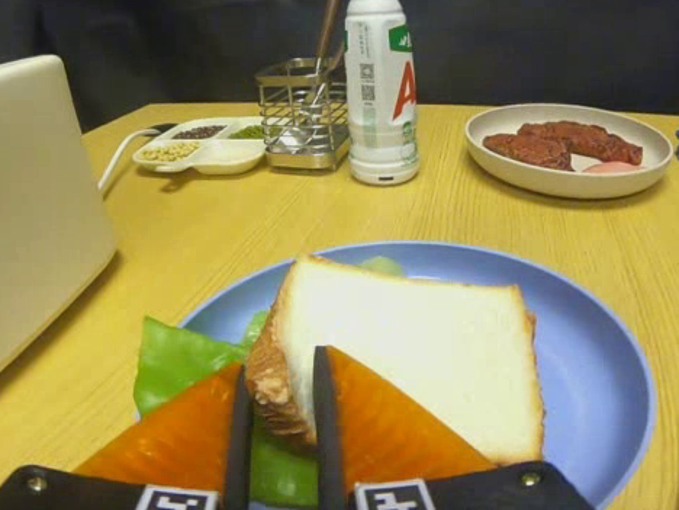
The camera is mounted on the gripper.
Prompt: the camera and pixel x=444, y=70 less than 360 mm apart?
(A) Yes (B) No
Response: B

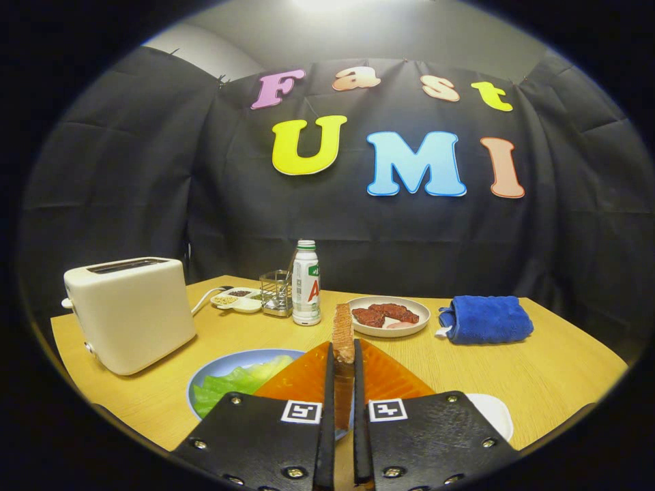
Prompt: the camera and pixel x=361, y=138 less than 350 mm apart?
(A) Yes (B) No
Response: B

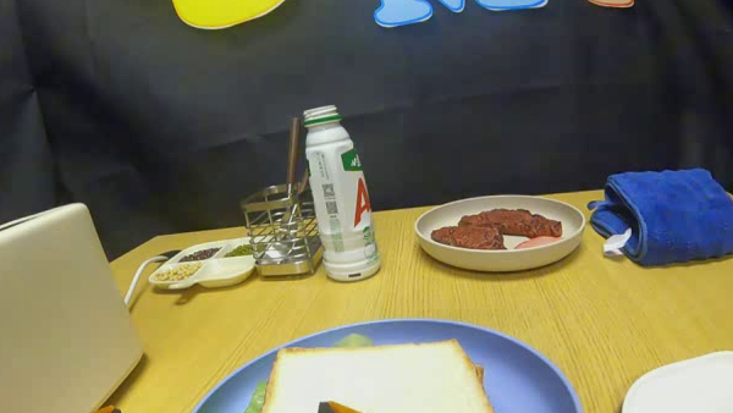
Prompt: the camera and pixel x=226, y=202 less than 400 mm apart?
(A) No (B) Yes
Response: A

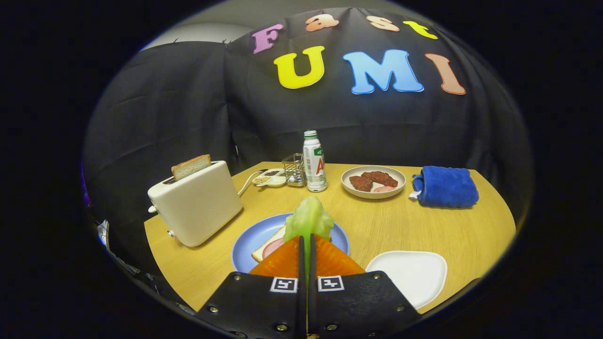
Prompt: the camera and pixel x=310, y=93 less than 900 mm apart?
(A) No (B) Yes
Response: B

